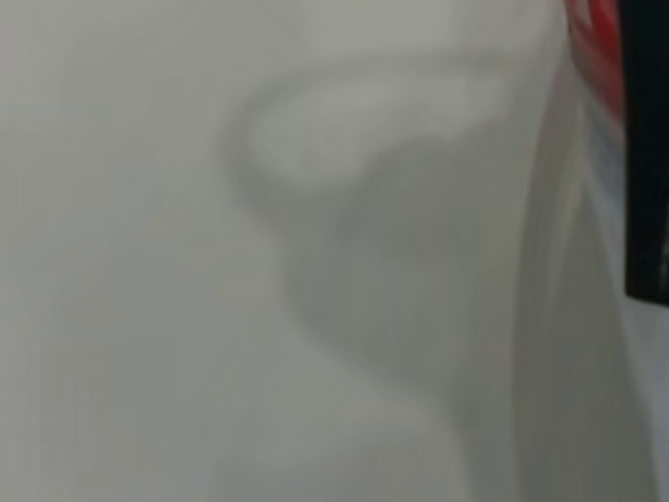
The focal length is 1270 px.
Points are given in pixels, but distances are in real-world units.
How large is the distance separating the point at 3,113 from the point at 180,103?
4.2 centimetres

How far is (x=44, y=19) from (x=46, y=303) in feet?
0.262

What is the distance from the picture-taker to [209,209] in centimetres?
29.2

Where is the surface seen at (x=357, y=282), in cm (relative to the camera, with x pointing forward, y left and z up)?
(27.8, -0.5, -0.7)

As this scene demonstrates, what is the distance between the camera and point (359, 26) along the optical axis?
31.3 cm

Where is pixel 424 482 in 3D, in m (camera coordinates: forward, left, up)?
(0.251, -0.018, -0.046)

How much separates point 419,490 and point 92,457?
2.70 inches

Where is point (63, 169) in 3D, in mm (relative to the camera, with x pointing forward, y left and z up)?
(301, 63, 19)

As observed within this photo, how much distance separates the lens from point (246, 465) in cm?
26.1

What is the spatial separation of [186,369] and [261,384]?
1.7 cm

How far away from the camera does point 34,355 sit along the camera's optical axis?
0.278 m

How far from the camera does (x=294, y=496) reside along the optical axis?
0.838 feet

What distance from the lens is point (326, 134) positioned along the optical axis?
0.982 feet

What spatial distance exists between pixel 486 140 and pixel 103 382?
0.333 ft

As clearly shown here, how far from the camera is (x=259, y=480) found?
0.259 m

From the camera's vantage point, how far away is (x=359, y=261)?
281mm

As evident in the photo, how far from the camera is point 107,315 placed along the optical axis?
282mm

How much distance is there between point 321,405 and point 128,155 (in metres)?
0.080
